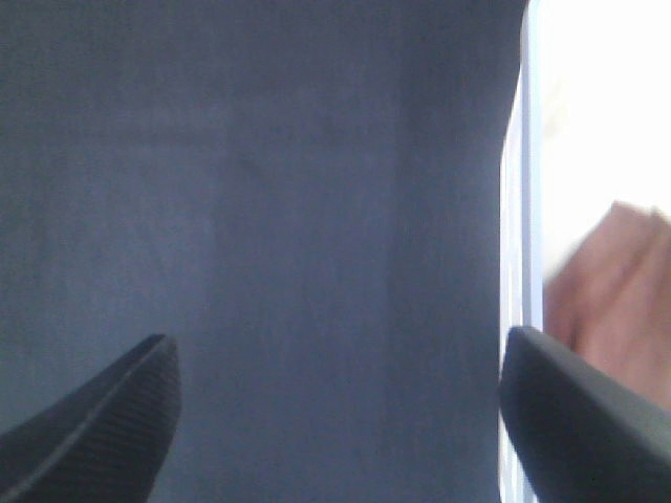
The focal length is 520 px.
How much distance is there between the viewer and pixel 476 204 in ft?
1.484

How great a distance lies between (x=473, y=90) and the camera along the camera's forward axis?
1.576 ft

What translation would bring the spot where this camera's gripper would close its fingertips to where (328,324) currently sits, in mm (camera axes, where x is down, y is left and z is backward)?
(46, 6, -325)

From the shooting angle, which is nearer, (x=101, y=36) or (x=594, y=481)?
(x=594, y=481)

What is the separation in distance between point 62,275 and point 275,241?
0.672 feet

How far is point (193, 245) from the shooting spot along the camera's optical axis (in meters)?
0.483

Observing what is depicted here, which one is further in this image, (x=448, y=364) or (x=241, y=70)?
(x=241, y=70)

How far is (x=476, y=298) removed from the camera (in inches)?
17.00

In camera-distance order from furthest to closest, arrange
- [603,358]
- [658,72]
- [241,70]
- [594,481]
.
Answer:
[241,70] > [658,72] > [603,358] > [594,481]

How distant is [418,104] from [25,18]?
0.447 metres

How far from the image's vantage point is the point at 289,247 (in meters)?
0.468

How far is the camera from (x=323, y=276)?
1.498 feet

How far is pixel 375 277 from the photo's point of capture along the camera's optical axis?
0.449 m

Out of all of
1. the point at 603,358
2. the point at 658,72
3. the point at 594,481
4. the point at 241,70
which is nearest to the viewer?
the point at 594,481

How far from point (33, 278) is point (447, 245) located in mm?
384

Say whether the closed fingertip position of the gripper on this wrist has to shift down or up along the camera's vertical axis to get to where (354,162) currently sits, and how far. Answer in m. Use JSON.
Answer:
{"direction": "up", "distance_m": 0.096}

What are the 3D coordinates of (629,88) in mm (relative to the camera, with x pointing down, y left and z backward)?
(-126, -255, -460)

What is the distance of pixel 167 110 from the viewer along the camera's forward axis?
0.525 metres

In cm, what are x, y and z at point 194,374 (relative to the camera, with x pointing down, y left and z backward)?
(12.1, 12.1, -45.1)

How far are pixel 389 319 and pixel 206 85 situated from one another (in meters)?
0.294

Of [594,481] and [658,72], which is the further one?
[658,72]

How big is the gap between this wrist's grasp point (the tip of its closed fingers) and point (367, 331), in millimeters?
323

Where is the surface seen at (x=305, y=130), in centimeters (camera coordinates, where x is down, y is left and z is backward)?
(-9.8, 2.9, -49.6)

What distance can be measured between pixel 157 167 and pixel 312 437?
0.288m

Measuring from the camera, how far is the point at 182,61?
0.538 m

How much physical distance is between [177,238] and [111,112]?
0.157m

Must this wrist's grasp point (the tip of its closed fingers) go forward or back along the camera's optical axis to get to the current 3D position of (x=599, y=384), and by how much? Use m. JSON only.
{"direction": "back", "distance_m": 0.029}
